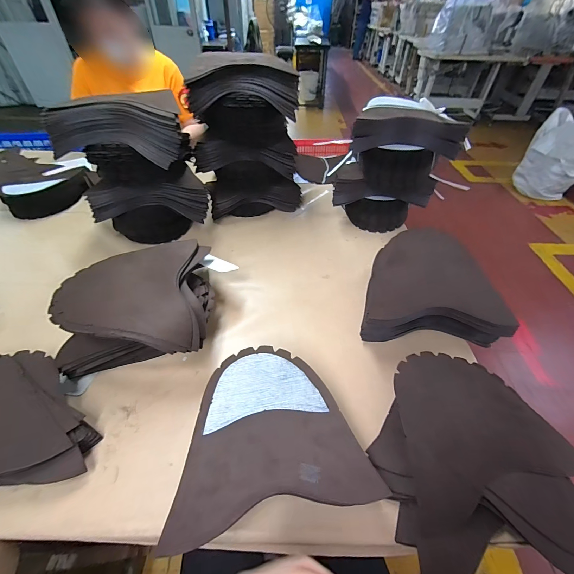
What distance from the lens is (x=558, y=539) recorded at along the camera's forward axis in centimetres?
32.5

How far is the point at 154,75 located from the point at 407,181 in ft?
3.26

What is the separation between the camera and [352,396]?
0.46 meters

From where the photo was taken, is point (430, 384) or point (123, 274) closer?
point (430, 384)

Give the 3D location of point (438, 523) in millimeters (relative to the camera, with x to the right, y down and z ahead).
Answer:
(184, 288, 339)

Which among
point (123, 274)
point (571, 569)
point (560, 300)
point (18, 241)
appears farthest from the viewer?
point (560, 300)

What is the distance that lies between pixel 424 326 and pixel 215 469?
1.377 ft

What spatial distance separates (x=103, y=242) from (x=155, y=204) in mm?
203

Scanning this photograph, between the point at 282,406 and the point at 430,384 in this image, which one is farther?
the point at 430,384

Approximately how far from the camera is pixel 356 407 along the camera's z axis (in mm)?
447

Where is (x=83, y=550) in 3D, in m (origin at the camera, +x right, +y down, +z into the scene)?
(-0.413, 0.535, 0.565)

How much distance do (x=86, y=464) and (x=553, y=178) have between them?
3002 millimetres

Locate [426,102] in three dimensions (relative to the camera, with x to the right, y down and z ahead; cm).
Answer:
(33.7, -44.7, 67.6)

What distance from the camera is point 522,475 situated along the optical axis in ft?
1.18

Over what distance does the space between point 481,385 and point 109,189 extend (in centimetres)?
81.3

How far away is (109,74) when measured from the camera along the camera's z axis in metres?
0.97

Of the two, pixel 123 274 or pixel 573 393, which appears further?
pixel 573 393

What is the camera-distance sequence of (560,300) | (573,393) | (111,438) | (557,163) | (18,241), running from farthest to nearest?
(557,163) > (560,300) > (573,393) > (18,241) > (111,438)

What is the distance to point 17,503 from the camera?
35.8cm

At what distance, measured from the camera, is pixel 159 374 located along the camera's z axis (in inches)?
19.33

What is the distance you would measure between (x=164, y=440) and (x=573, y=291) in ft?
7.39

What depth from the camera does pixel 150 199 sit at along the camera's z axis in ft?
2.15

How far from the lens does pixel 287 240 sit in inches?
29.62
